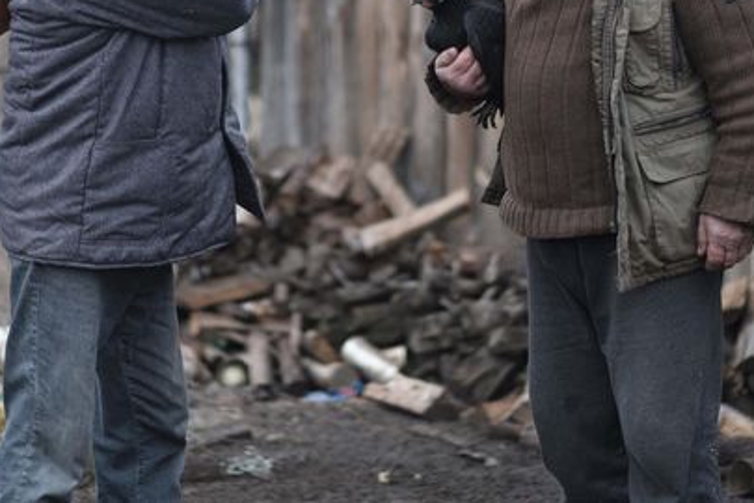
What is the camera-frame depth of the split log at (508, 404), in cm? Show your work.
Opposite edges: (484, 416), (529, 399)
Physical size parallel to the image plane: about 18.2 cm
Apparent size = sqrt((529 - 484)^2 + (416 - 399)^2) = 48 px
Focal length: about 1660 px
Depth = focal length * physical size / apparent size = 1660 * 18.2 / 48 = 629.4 cm
